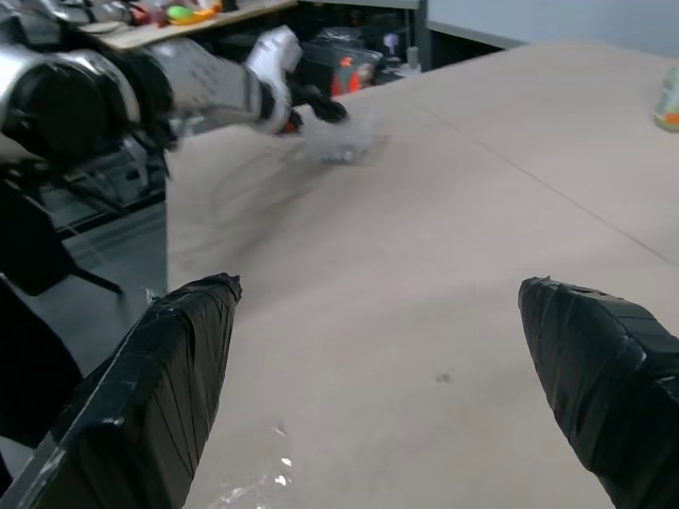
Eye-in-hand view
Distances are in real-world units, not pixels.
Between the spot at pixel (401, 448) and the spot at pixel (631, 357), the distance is one hundred ninety-seven millimetres.
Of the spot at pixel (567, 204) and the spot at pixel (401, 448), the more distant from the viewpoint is the spot at pixel (567, 204).
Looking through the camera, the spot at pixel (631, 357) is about sixty-three millimetres away.
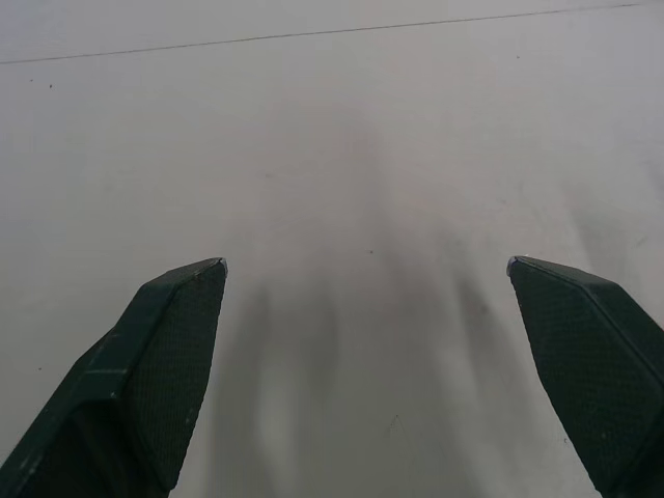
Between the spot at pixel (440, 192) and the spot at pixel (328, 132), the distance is fifty-nine millimetres.
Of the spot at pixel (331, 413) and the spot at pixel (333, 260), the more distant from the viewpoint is the spot at pixel (333, 260).
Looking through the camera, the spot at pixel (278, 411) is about one hundred twenty-four millimetres away.
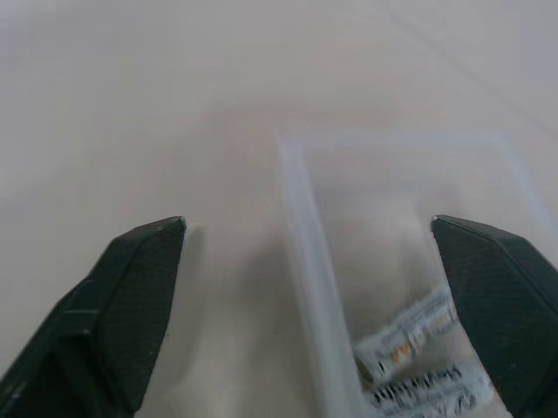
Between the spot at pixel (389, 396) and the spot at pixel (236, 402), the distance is forty-nine millimetres.
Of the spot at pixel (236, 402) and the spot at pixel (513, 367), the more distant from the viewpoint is the spot at pixel (236, 402).
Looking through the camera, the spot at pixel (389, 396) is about one hundred nine millimetres away.
